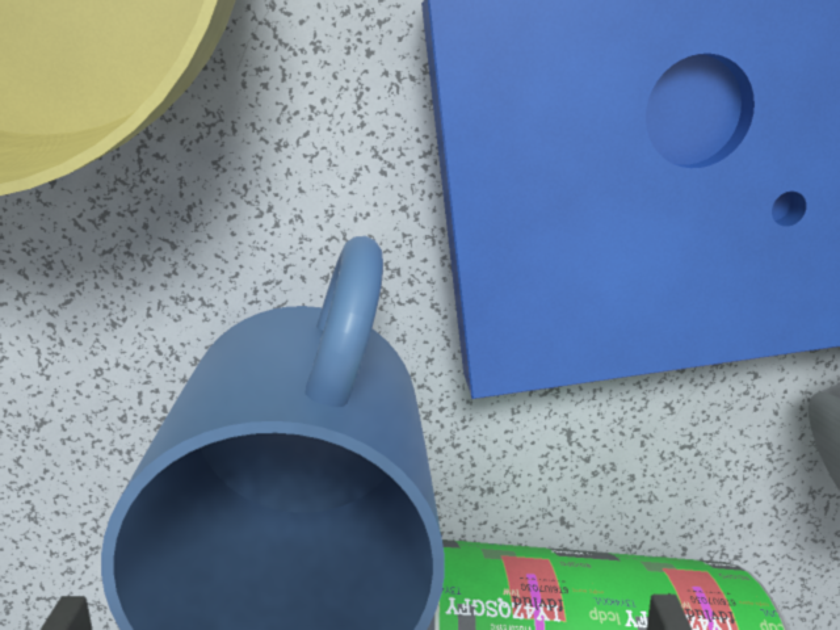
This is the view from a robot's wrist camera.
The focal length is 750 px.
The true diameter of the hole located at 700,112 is 0.029 m.
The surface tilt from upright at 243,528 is 1 deg.
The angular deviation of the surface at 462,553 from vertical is 11 deg.
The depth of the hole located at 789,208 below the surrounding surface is 0.008 m.
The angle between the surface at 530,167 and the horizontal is 0 deg.
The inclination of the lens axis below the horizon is 71 deg.
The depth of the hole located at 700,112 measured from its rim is 0.007 m.
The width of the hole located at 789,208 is 0.010 m.
